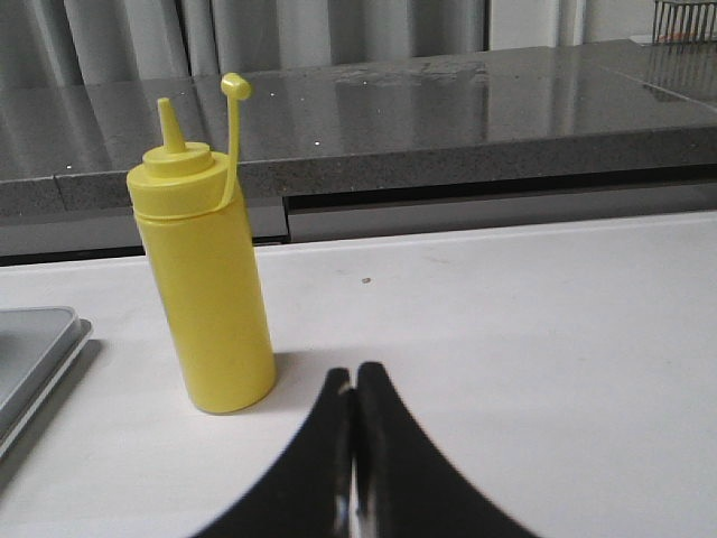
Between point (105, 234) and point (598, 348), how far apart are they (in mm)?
511

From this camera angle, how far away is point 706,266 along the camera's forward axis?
0.484 m

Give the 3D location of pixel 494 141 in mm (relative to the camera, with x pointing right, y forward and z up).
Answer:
(138, 549, 113)

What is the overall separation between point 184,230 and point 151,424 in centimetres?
15.1

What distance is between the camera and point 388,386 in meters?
0.099

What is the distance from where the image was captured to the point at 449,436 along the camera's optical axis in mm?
336

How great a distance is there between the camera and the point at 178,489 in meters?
0.317

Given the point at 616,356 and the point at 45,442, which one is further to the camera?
the point at 616,356

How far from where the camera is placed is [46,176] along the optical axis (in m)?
0.569

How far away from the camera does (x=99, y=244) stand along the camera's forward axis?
625mm

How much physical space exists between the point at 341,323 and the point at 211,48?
81.9 centimetres

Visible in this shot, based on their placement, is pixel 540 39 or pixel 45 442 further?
pixel 540 39

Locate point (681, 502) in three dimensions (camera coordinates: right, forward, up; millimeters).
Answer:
(166, 282, -125)

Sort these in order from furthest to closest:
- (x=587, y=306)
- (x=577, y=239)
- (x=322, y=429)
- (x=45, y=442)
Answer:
(x=577, y=239) > (x=587, y=306) > (x=45, y=442) > (x=322, y=429)

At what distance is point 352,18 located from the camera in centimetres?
109.6

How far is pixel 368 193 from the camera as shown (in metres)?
0.602

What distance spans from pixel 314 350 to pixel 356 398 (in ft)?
1.098

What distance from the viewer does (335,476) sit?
0.240 feet

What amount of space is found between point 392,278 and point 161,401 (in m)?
0.227

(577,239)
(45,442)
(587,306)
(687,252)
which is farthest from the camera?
(577,239)

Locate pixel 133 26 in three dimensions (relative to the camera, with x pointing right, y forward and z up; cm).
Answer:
(-42.5, 107.0, 44.1)

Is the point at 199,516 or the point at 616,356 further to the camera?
the point at 616,356

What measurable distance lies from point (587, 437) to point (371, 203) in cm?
34.6
